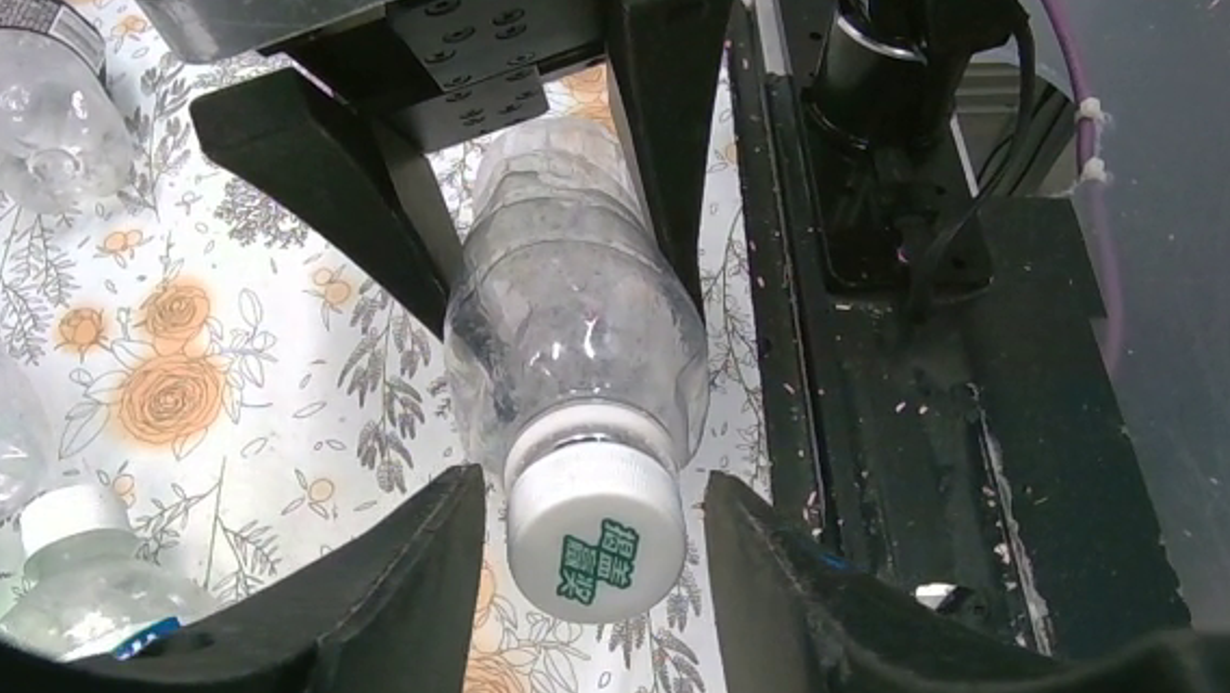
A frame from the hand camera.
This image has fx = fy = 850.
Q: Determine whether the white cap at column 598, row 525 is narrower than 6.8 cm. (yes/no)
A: yes
